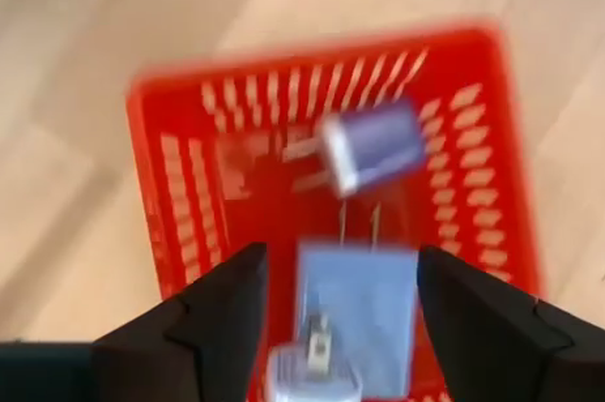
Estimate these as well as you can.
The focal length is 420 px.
Prompt: How far in front of the tool tip does the light-blue plug block sit along the gripper's pointing direction, ignoring sideways offset? Answer in centimetres. Just the number.
Response: 3.6

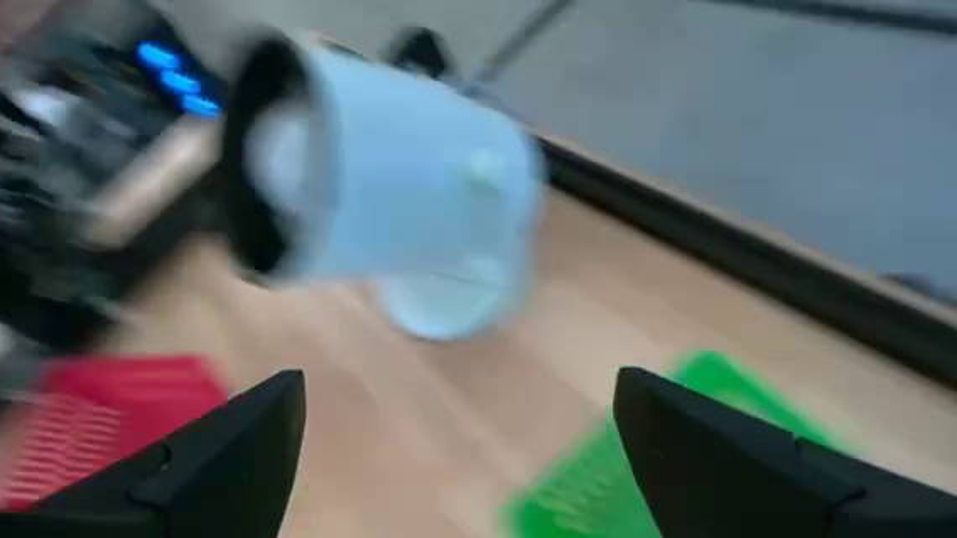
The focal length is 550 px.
Prompt: How far in front of the tool tip does the green basket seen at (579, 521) sit along the gripper's pointing direction, ignoring sideways offset? Answer in centimetres. Just the number.
Response: 9.8

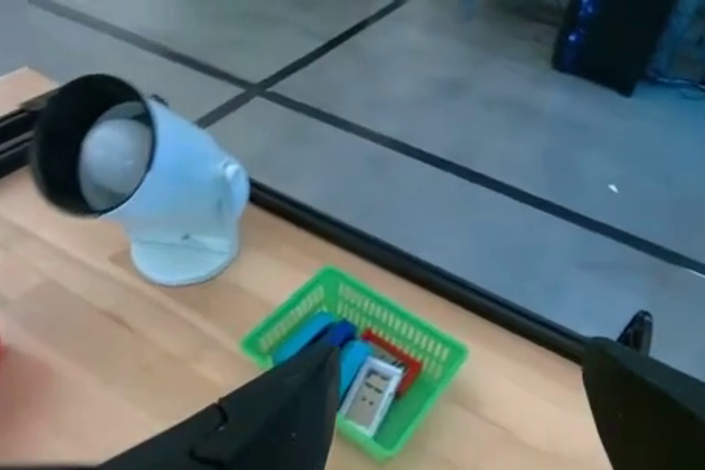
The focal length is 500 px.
Prompt: How far in front of the tool tip does the green basket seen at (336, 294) sit along the gripper's pointing direction, ignoring sideways offset? Answer in centimetres. Just the number.
Response: 33.3

